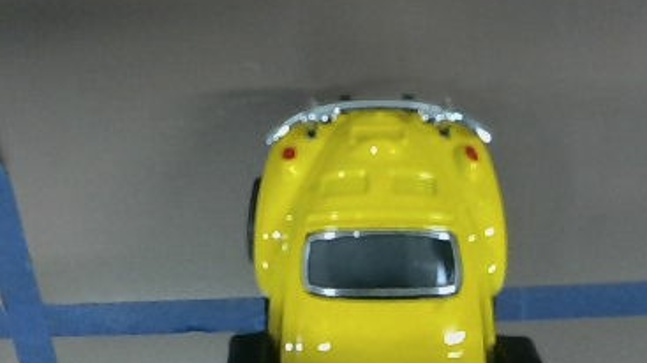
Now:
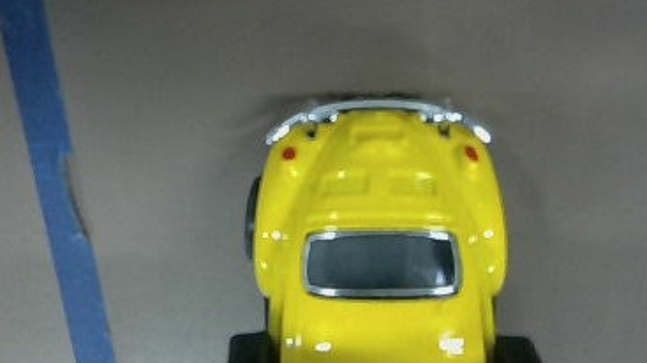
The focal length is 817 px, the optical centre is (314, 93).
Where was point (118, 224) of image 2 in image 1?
[34, 151]
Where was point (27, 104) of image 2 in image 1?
out of view
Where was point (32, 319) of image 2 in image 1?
out of view
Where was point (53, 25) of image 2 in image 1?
out of view
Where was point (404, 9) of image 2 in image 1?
out of view
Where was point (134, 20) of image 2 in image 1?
out of view
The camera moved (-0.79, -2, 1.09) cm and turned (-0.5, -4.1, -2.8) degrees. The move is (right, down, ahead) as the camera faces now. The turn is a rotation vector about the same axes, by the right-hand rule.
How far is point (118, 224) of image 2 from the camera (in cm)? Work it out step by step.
Same point in image 1: (34, 151)
Lens distortion: small
Corrected for the turn = (34, 151) rotated by (0.5, 4.1, 2.8) degrees = (96, 131)
Disparity in y = 131 - 224 = -93 px
Pixels from centre = 131 - 93 = 38 px
Depth = (focal length * move down - pixels from centre * move ahead) / disparity = (817 * (-2) - 38 * 1.09) / (-93) = (-1634 - 41.42) / (-93) = -1675.42 / (-93) = 18.0 cm
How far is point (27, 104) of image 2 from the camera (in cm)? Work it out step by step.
Same point in image 1: out of view, so can't triangulate
Estimated depth ~ 17.0 cm
